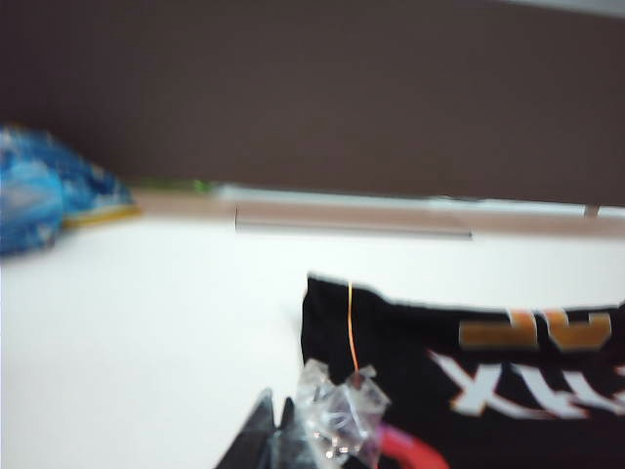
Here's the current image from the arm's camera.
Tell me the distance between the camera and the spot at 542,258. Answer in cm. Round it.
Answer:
66 cm
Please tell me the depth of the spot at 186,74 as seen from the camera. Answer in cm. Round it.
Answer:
65 cm
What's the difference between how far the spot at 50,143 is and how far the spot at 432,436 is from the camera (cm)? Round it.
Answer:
31 cm
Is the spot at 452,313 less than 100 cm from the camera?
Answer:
yes
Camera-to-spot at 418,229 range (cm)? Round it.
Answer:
72 cm
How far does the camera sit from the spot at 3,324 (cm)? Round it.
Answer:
39 cm
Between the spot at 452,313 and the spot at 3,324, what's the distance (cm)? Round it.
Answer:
41 cm
